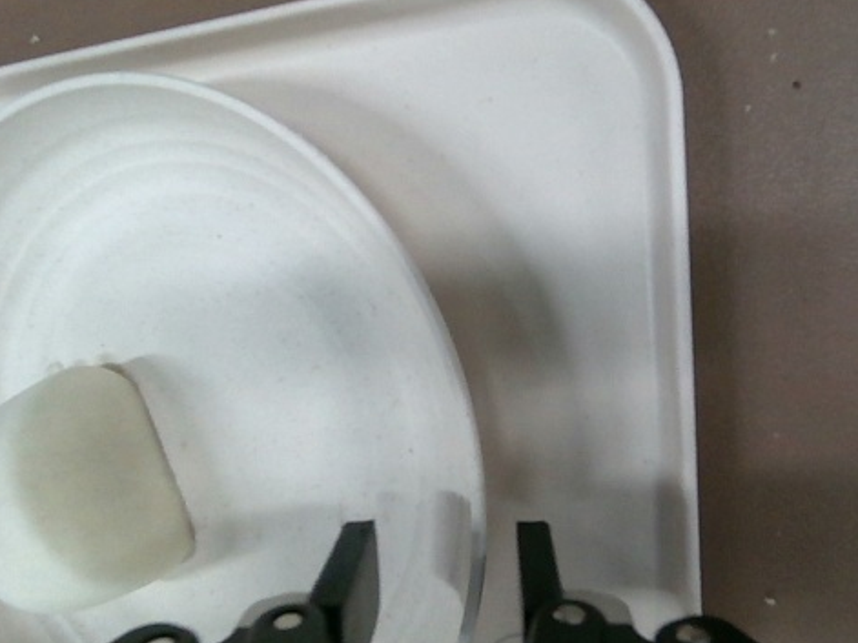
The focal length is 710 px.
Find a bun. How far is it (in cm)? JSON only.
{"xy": [70, 489], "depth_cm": 17.6}
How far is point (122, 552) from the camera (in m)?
0.183
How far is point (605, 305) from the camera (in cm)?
15.8
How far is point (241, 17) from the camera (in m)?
0.180
